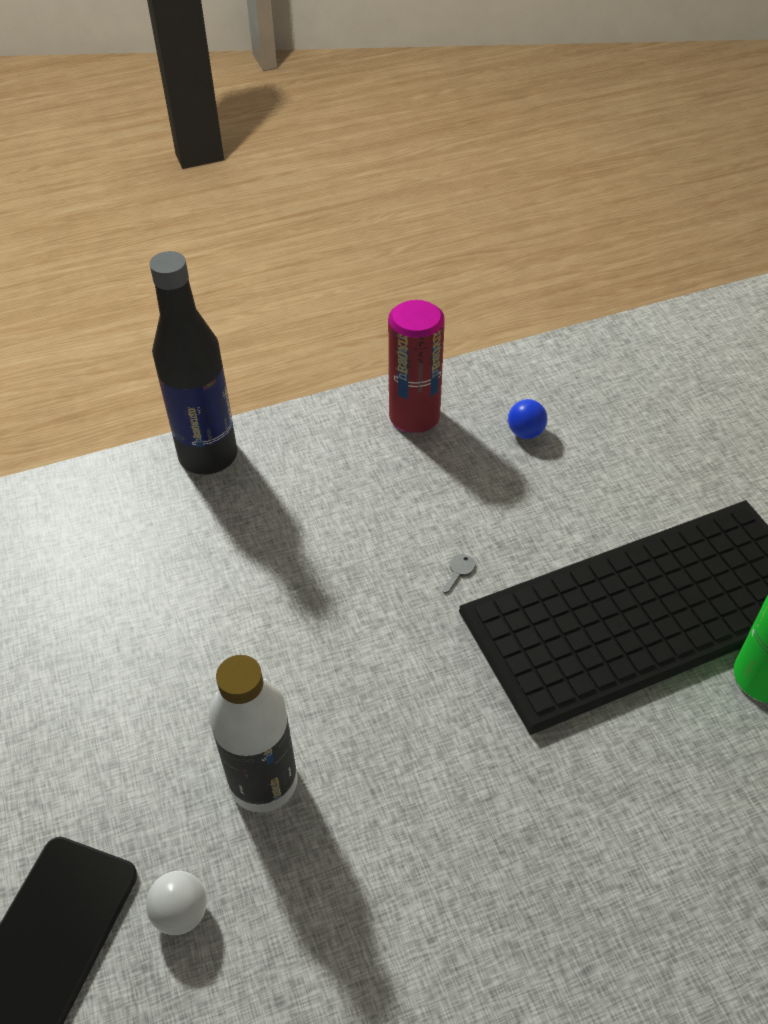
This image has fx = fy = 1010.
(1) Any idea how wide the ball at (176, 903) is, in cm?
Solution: 4.1 centimeters
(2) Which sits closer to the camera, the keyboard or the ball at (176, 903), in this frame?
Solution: the ball
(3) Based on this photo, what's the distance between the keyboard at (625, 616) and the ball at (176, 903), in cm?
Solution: 42.9 centimeters
